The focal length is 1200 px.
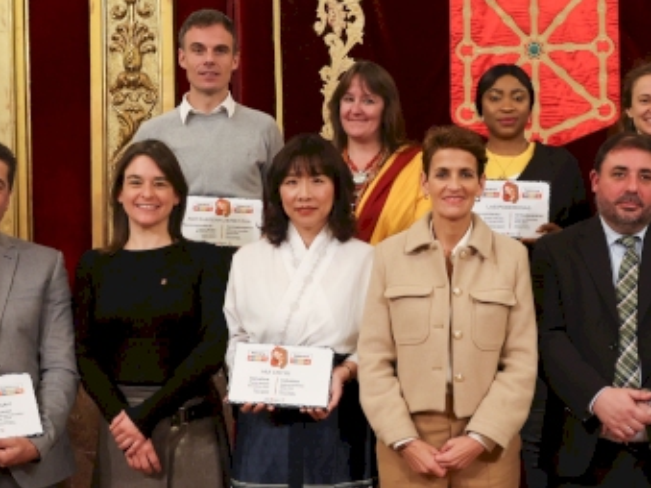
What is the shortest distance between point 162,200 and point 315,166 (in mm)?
421

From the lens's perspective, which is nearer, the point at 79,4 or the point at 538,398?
the point at 538,398

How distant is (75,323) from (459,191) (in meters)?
1.10

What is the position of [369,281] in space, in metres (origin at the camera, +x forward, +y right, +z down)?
(3.07, 0.11, 0.10)

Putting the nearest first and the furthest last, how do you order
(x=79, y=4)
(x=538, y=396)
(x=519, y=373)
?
(x=519, y=373) → (x=538, y=396) → (x=79, y=4)

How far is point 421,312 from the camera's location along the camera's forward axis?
117 inches

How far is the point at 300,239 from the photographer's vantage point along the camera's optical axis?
10.4 ft

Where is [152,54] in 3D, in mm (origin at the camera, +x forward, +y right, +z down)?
(5277, -720, -799)

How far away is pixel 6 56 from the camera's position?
531 cm

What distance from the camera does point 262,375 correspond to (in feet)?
9.76

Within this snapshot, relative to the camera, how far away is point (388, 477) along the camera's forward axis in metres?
3.01

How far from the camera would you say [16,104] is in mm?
5301

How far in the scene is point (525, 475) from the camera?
387 centimetres

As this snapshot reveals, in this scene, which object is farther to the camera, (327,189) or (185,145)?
(185,145)

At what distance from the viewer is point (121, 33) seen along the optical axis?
17.3 feet

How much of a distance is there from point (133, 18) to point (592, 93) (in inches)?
77.5

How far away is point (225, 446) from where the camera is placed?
3270 mm

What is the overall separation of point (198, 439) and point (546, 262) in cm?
103

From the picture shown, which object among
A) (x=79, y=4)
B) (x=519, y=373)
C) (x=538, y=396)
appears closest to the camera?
(x=519, y=373)

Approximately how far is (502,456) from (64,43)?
3.11 m

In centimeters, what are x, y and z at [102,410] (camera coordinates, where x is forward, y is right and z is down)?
(320, -57, 43)

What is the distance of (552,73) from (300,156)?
2172 millimetres
